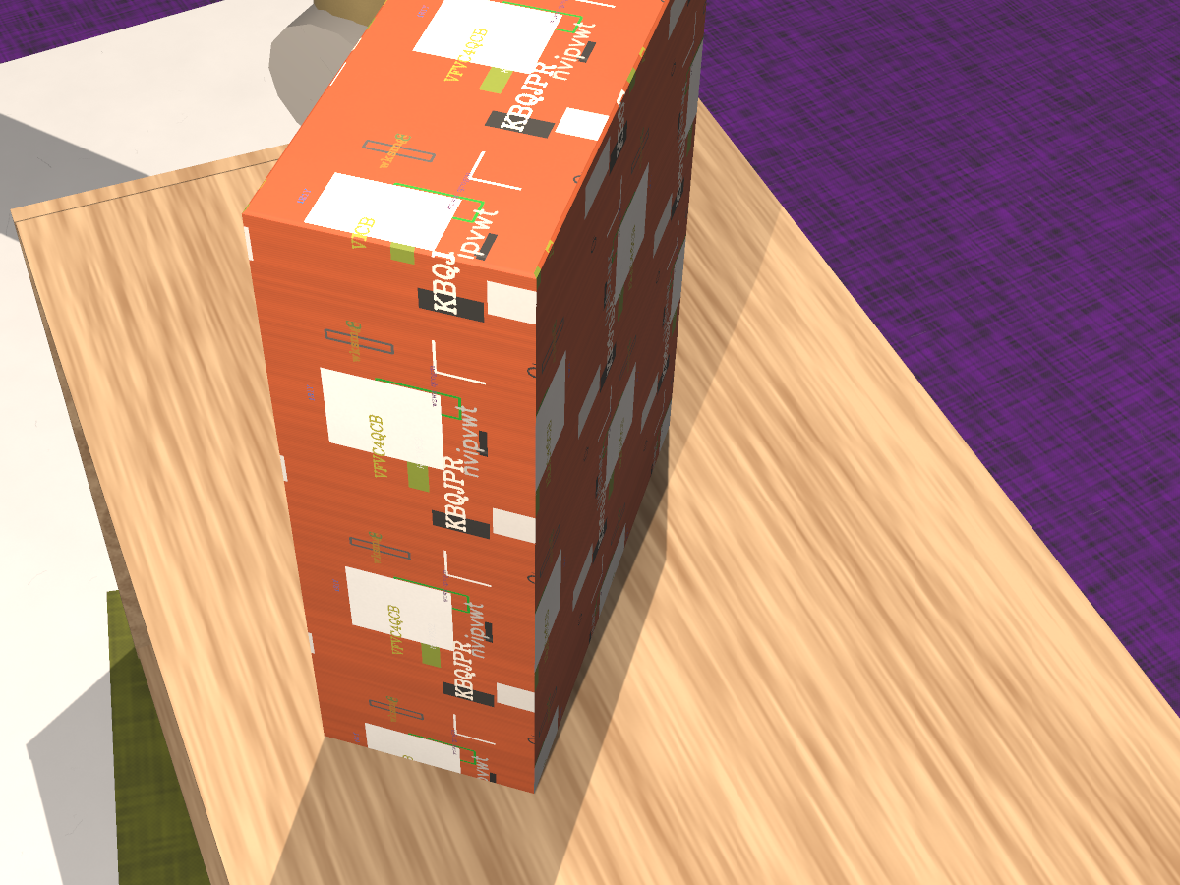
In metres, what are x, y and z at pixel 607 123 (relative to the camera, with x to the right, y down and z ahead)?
(0.004, -0.073, 0.397)

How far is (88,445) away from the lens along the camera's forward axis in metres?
0.60

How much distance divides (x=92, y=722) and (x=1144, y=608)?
1.20m

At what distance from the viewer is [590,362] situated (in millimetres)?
441

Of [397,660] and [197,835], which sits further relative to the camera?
[197,835]

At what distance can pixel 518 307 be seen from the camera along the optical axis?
369 mm

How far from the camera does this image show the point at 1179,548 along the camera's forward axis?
1.81 m

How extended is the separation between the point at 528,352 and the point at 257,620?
0.21 metres

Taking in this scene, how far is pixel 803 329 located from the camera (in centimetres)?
64.9

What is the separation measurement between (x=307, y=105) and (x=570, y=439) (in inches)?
24.09

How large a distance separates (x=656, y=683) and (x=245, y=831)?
132mm

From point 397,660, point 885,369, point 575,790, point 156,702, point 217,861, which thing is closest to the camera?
point 397,660

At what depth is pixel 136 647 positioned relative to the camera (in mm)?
887

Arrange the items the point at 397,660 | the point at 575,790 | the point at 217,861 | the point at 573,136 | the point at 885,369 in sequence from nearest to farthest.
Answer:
the point at 573,136
the point at 397,660
the point at 575,790
the point at 885,369
the point at 217,861

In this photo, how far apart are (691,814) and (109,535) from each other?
41.0 cm

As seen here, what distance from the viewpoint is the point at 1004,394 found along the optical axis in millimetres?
1957

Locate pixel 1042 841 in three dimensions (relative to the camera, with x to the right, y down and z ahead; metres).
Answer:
(0.132, 0.116, 0.506)

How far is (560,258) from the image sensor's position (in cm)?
37.9

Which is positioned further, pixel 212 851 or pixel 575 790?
pixel 212 851

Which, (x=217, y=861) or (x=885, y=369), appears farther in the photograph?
(x=217, y=861)

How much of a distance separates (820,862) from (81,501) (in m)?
0.59

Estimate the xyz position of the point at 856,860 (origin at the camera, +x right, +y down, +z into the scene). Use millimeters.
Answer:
(77, 121, 500)

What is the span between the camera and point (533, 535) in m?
0.42
